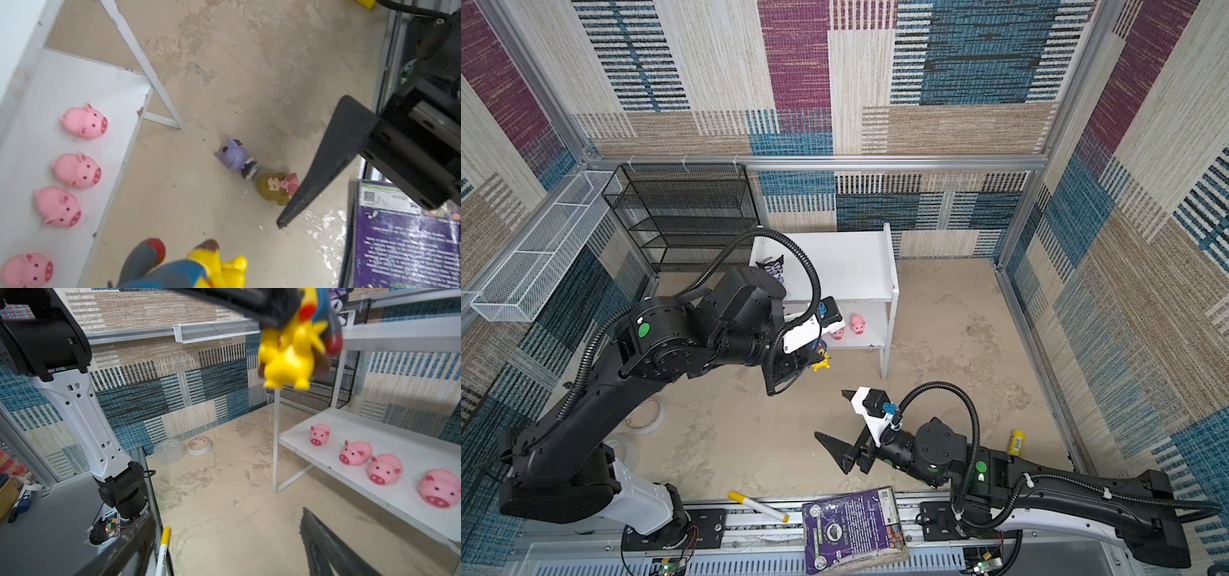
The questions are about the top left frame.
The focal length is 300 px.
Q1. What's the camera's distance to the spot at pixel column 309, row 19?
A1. It's 52.8 cm away.

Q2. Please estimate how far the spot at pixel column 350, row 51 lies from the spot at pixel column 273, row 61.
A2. About 11.6 cm apart.

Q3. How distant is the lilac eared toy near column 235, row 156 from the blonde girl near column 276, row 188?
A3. I get 6.8 cm.

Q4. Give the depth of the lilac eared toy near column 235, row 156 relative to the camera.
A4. Roughly 44.2 cm.

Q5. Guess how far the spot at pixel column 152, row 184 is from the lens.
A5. The depth is 47.3 cm.

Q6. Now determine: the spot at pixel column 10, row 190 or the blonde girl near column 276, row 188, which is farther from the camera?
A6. My answer is the blonde girl near column 276, row 188.

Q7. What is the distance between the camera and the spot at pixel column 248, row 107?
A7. The spot at pixel column 248, row 107 sits about 49.6 cm away.

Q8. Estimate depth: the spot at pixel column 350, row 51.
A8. That's 51.1 cm.

